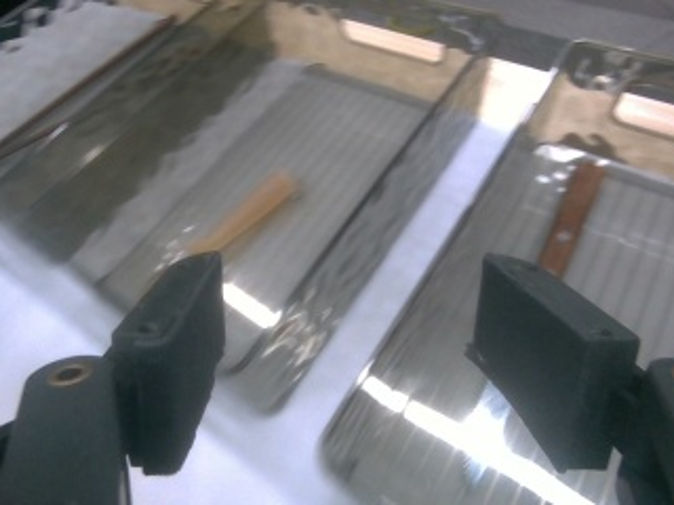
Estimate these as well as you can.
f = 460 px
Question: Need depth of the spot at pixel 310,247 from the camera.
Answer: Looks like 28.9 cm.

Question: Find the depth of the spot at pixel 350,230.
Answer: Around 20.9 cm.

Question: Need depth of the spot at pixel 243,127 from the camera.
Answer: It's 35.0 cm away.

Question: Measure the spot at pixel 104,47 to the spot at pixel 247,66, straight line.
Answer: Around 18.5 cm, point to point.

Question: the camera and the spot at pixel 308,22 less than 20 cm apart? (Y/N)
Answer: N

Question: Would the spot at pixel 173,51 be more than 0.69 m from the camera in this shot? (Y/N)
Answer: N

